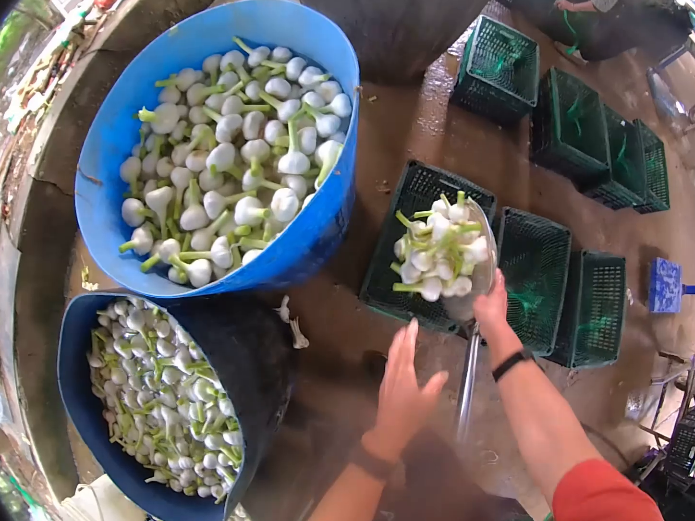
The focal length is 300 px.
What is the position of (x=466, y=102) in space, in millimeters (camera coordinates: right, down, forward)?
(469, -657, 1014)

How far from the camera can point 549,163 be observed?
1017 millimetres

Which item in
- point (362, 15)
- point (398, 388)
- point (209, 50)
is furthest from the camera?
point (362, 15)

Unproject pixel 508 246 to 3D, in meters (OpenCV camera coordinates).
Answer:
(0.494, -0.044, 0.812)

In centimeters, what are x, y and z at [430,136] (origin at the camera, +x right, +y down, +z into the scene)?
(32.4, -50.0, 107.9)

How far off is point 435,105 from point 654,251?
1635 millimetres

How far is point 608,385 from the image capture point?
1.023 meters

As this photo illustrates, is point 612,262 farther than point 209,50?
Yes

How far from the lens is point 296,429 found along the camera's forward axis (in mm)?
980

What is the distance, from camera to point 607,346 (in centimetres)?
84.3

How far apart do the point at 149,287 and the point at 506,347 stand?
573 mm

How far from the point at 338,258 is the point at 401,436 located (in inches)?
30.32

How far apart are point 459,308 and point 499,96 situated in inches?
32.26

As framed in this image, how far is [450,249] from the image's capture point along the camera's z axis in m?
0.650

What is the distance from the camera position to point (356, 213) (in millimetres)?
1063

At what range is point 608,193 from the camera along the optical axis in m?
0.939

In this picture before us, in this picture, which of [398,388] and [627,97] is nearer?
[398,388]

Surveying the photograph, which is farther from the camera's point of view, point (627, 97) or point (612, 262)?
point (627, 97)

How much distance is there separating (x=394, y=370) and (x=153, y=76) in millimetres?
757

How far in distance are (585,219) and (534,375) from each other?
122.9 cm

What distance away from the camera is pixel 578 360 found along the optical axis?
0.821 meters

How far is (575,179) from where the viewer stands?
1016 mm

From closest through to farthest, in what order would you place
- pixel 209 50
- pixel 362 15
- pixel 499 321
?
1. pixel 499 321
2. pixel 209 50
3. pixel 362 15
